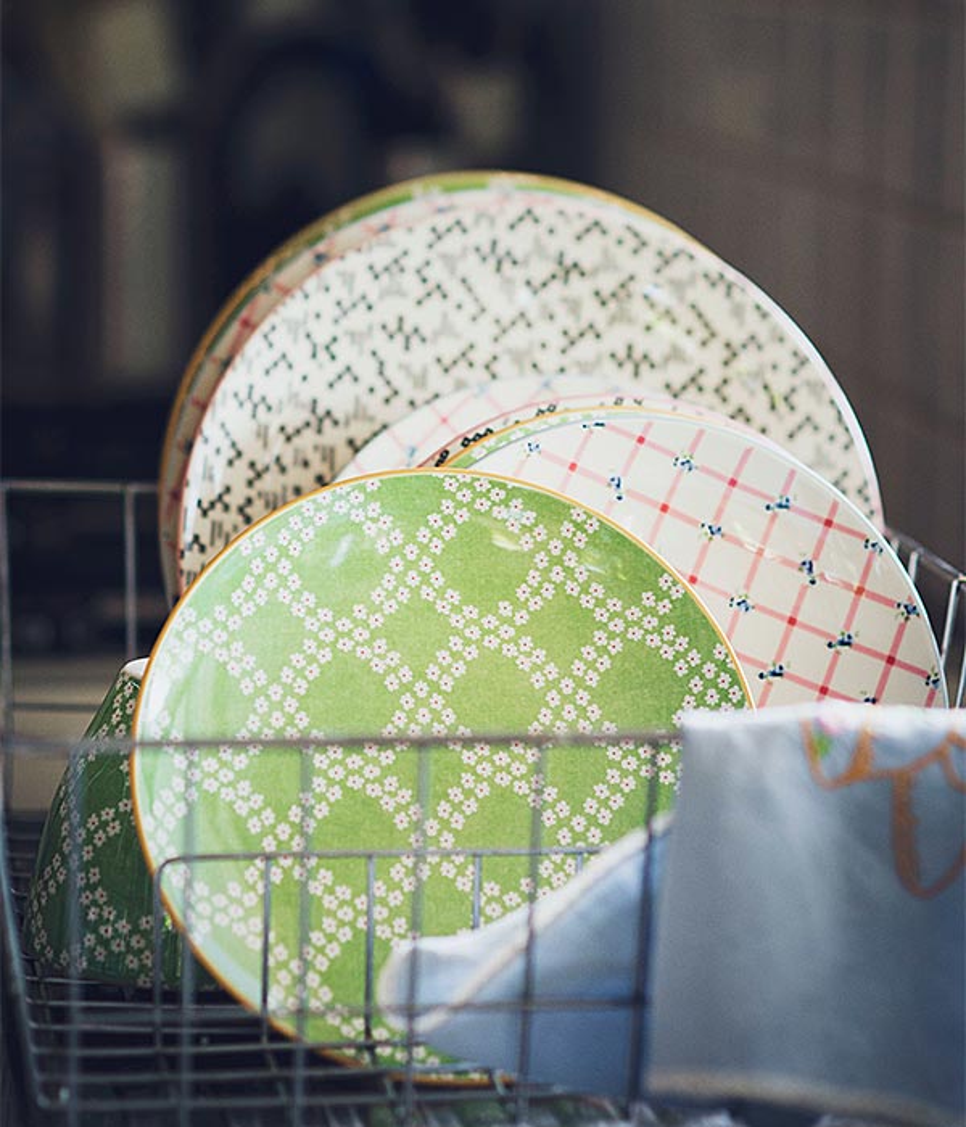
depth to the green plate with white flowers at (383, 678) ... 94.8cm
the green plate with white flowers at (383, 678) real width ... 18.9cm
